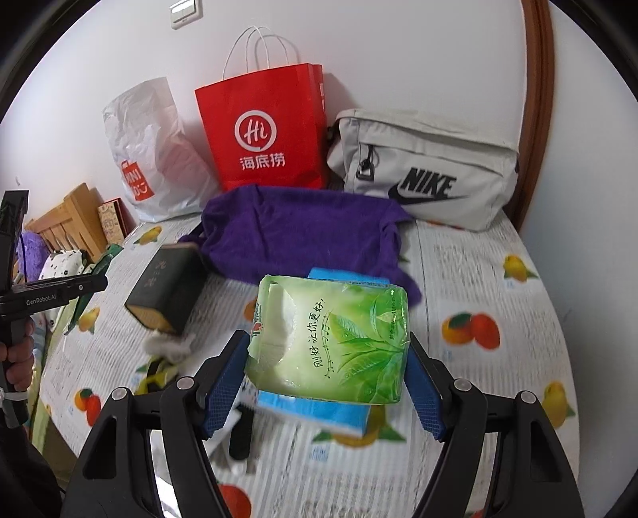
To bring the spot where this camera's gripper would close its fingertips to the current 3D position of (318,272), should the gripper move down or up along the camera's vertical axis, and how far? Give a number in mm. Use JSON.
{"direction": "up", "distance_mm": 35}

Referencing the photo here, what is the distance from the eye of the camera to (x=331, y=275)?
0.257 meters

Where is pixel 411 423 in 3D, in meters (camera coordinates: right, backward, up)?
(0.084, -0.192, -0.147)

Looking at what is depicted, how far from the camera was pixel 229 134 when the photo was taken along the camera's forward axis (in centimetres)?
39.5

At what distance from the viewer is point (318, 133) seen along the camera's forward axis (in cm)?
40.1

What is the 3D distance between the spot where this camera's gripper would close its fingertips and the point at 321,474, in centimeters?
15.1

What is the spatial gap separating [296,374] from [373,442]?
0.158m

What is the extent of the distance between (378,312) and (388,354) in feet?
0.060

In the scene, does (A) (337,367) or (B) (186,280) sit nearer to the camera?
(A) (337,367)

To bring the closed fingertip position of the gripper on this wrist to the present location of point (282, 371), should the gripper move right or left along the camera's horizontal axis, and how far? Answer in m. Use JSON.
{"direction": "left", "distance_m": 0.018}

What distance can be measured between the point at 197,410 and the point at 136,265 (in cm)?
47.7

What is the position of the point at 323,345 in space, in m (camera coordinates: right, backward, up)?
(0.000, -0.099, -0.031)

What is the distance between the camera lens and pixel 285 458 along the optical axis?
17.8 cm

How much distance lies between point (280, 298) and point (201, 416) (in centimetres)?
6.1

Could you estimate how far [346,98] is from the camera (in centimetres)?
42.6

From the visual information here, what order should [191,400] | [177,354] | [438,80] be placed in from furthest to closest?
[438,80], [177,354], [191,400]

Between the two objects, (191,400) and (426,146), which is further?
(426,146)

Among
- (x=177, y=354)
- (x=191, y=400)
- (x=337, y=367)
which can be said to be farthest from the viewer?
(x=177, y=354)

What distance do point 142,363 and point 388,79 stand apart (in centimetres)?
66.0

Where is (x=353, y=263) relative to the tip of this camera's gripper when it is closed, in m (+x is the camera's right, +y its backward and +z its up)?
(0.040, -0.209, 0.047)

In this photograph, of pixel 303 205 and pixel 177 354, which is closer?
pixel 177 354

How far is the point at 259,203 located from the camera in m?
0.459

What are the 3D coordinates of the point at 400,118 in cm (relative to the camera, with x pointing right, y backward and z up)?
(12.5, -33.2, 25.0)

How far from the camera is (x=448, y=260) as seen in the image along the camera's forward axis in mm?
340

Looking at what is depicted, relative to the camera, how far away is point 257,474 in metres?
0.164

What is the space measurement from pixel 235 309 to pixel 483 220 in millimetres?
437

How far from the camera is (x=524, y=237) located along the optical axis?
19.15 inches
